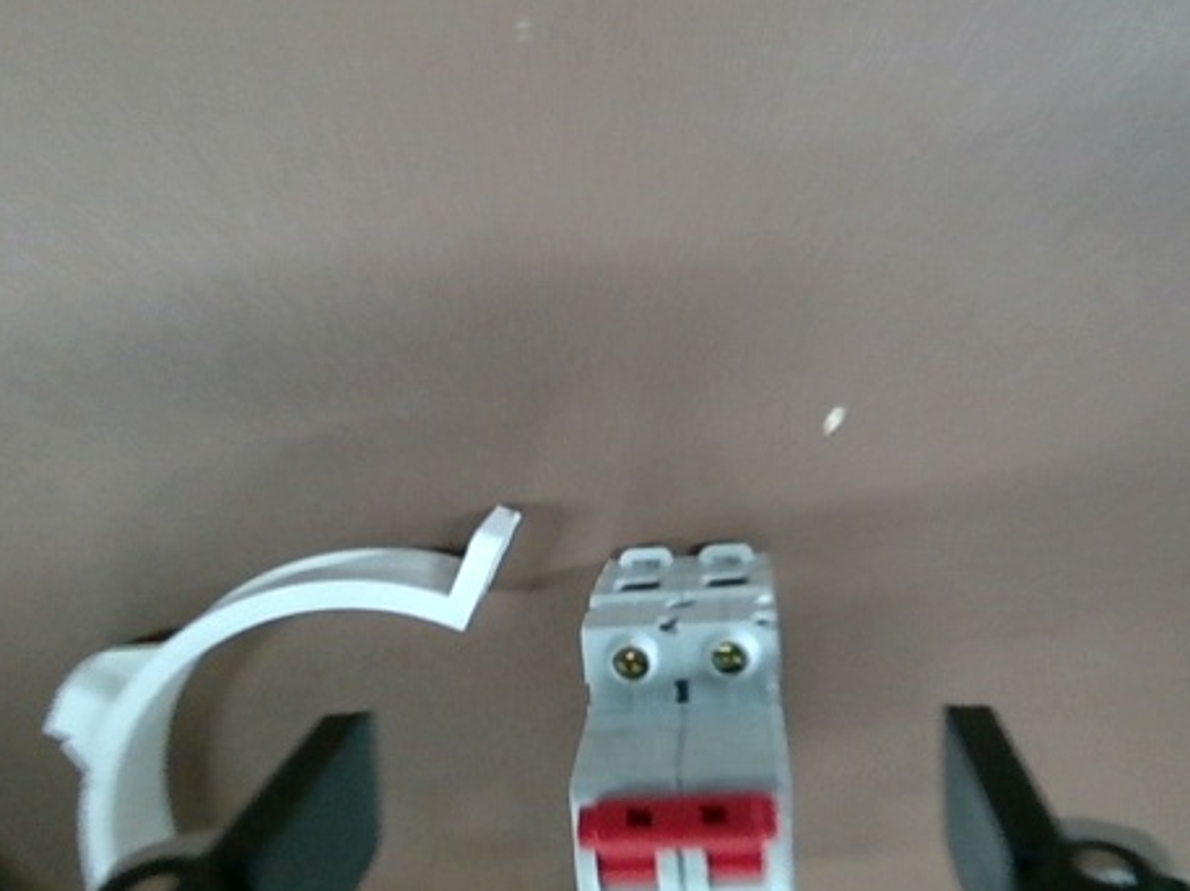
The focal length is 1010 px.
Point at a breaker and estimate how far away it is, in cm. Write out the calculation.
Position in the image: (682, 816)
Endpoints: (575, 771), (785, 762)
Apparent span = sqrt((785 - 575)^2 + (771 - 762)^2) = 210 px
True span ≈ 3.6 cm
Depth = focal length * true span / apparent span = 1010 * 3.6 / 210 = 17.3 cm
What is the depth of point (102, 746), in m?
0.223
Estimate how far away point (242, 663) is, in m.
0.231
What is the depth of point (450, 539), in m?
0.225
